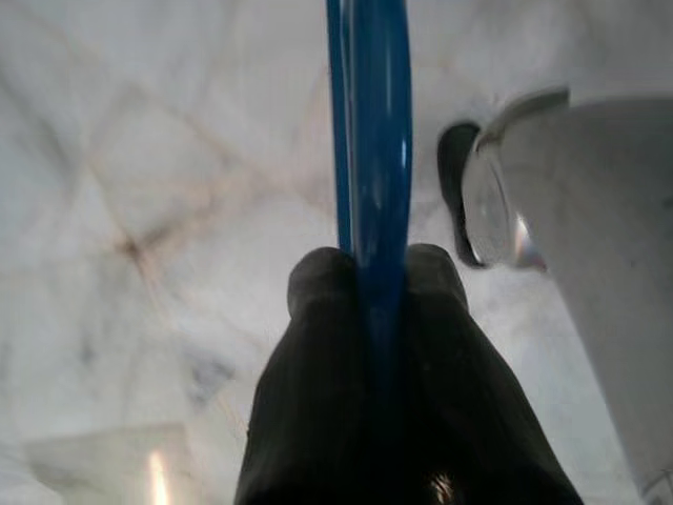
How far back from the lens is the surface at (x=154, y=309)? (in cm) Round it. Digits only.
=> 65
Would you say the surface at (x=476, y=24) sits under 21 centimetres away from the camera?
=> No.
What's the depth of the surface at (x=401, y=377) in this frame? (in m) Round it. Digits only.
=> 0.07
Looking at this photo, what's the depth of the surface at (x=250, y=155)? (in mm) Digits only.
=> 579
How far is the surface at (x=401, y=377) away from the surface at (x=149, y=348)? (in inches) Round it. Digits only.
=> 27
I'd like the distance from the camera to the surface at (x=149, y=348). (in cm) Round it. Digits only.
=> 67
